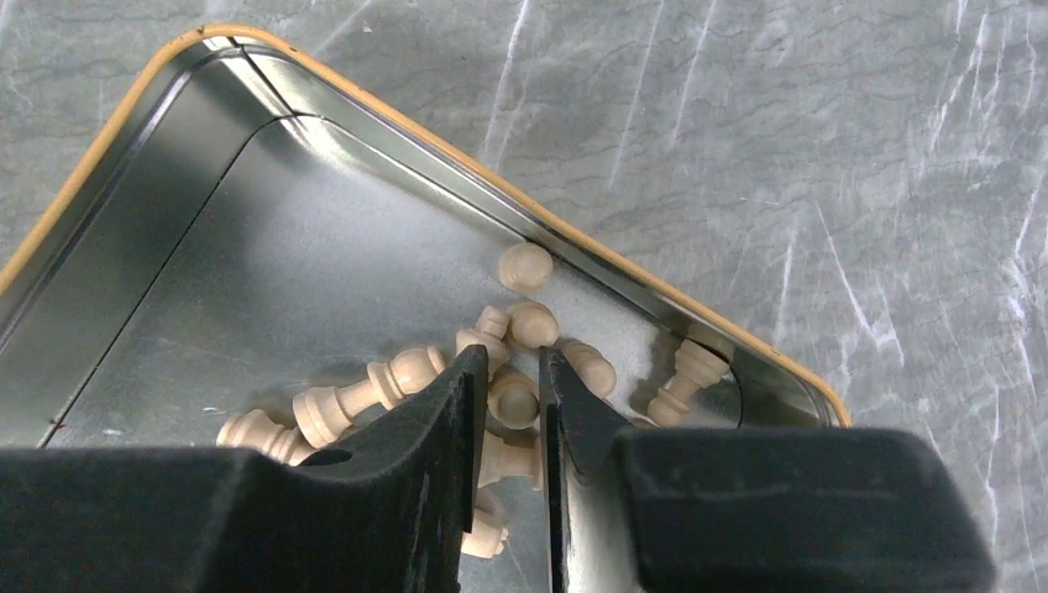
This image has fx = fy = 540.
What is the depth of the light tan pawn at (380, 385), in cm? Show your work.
Real size ≈ 4.3 cm
Endpoints: (299, 426), (441, 355)
Size in pixels = √((441 - 299)² + (426 - 355)²) = 159 px
Distance from the camera = focal length · real size / size in pixels = 540 · 4.3 / 159 = 14.6 cm
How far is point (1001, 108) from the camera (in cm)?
20.4
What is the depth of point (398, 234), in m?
0.167
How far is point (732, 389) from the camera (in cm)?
18.1
